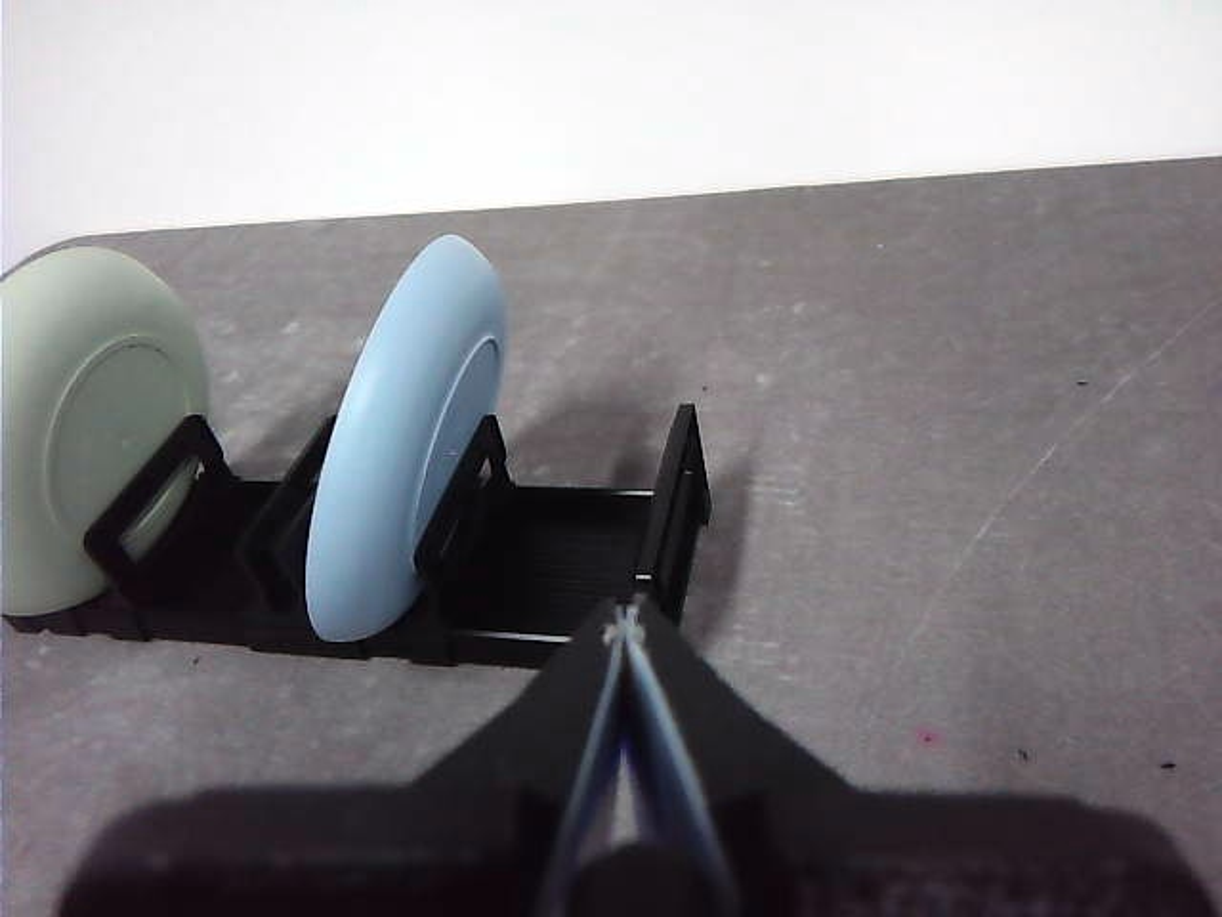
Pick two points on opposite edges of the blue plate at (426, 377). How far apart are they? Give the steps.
Actual size ≈ 18.2 cm
Edge pixels: (322, 636), (480, 253)
Size in the image = sqrt((480 - 322)^2 + (636 - 253)^2) = 414 px
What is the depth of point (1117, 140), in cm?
69.7
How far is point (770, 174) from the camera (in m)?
0.77
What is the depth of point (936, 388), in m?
0.53
